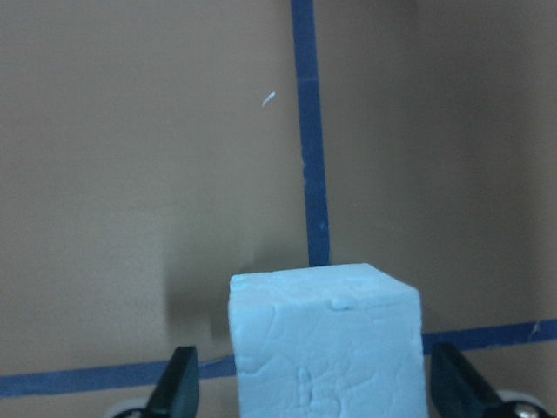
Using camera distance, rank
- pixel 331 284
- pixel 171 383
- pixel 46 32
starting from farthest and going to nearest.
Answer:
pixel 46 32 → pixel 331 284 → pixel 171 383

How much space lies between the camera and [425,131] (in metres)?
0.184

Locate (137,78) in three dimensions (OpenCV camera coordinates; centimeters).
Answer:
(-6.1, -5.6, 17.3)

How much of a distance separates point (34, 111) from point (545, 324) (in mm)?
250

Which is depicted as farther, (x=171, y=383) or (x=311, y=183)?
(x=311, y=183)

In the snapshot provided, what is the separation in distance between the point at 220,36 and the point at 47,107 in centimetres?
7.9

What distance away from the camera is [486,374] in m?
0.189

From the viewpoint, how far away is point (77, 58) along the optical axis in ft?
0.559

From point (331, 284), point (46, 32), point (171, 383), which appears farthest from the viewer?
point (46, 32)

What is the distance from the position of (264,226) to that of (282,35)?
0.085 metres

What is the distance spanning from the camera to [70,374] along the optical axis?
0.568 ft

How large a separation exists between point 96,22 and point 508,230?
20.6 cm

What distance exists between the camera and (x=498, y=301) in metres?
0.189

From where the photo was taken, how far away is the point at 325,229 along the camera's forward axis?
181mm

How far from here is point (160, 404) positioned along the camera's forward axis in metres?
0.109

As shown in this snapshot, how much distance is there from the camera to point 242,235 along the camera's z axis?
17.8cm

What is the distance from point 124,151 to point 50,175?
0.105 feet

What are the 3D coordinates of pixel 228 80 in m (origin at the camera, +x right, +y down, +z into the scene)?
(-0.023, -0.057, 0.176)

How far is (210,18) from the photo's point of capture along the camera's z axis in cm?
17.4

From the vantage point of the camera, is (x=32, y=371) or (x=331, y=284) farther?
(x=32, y=371)

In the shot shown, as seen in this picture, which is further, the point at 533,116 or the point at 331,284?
the point at 533,116

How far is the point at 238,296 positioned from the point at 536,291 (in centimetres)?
14.6

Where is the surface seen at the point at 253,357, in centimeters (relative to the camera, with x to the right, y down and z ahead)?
(-0.8, 4.4, 12.0)
